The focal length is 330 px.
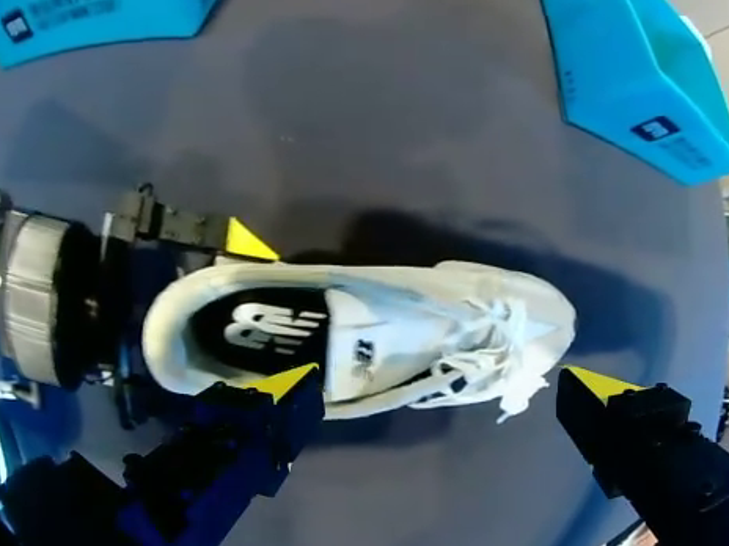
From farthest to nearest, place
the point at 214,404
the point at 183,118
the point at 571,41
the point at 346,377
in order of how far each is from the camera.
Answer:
the point at 571,41 > the point at 183,118 > the point at 346,377 > the point at 214,404

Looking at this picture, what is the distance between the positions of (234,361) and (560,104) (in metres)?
0.41

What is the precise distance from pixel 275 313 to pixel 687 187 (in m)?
0.69

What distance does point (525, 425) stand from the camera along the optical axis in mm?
271

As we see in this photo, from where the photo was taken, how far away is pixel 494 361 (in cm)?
18.0

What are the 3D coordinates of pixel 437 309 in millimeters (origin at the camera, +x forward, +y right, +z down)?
(160, 36, 18)

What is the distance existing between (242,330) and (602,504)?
0.51m

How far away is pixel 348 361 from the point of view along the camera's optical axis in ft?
0.46

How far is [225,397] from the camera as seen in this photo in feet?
0.27

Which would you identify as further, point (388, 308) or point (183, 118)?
point (183, 118)

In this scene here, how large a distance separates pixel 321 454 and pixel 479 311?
16.9cm

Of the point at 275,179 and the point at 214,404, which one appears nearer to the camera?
the point at 214,404

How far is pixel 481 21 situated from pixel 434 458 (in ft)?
1.52

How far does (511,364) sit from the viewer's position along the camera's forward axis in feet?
0.60

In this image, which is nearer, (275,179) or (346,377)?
(346,377)

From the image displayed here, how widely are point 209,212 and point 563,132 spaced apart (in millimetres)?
365

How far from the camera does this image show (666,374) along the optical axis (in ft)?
1.10

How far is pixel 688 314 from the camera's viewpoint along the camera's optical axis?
14.10 inches

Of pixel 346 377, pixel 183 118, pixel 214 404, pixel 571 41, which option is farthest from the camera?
pixel 571 41

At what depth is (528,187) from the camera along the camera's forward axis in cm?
28.4

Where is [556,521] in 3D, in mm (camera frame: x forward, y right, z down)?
(276, 213, 325)

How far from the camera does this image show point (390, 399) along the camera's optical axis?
14.9 cm

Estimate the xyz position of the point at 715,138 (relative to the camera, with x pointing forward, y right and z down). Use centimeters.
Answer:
(21.4, 44.1, -17.3)
